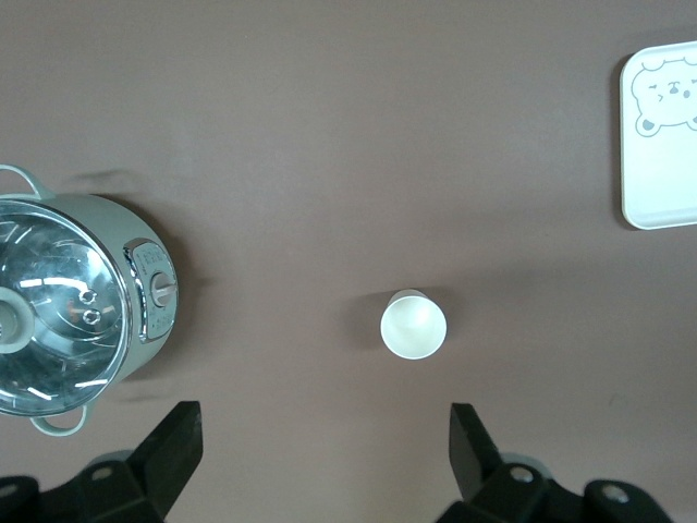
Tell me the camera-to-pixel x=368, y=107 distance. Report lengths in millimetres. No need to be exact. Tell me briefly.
That's 535 millimetres.
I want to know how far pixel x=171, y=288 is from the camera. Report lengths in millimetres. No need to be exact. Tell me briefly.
It's roughly 520 millimetres from the lens.
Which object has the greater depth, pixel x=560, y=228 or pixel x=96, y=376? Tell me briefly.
Looks like pixel x=560, y=228.
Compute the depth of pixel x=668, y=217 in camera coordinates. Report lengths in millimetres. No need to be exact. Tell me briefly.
About 541 millimetres.
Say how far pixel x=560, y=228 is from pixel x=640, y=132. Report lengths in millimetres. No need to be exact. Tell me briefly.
Approximately 152 millimetres.
